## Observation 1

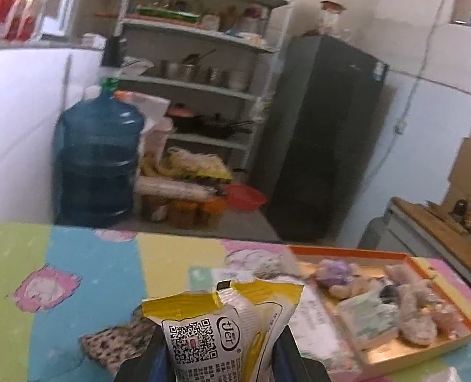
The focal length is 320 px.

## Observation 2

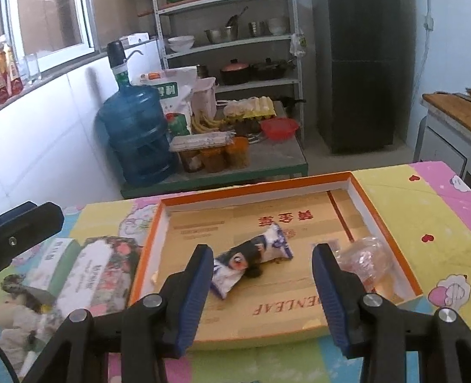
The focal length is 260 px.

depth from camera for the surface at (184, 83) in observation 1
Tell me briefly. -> Close to 1.91 m.
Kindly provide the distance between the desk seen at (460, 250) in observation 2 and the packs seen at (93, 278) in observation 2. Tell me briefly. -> Around 0.46 m, point to point.
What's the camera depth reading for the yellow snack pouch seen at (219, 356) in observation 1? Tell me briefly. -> I'd estimate 0.10 m.
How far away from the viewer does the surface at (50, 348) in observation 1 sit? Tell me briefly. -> 0.23 m from the camera.
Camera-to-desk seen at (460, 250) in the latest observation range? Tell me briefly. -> Close to 0.24 m.
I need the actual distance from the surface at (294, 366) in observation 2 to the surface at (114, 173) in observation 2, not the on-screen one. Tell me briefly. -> It's about 1.06 m.
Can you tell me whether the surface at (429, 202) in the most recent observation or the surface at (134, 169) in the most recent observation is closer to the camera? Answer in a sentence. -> The surface at (429, 202) in the most recent observation is closer.
